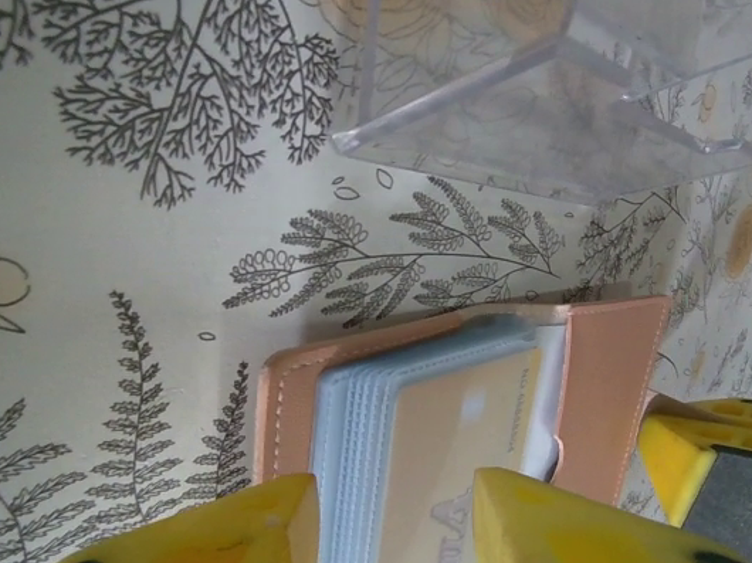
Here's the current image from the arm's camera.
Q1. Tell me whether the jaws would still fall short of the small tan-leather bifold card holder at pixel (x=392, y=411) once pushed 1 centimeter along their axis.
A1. Yes.

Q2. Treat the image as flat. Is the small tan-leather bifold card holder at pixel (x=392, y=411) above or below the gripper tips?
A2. Above.

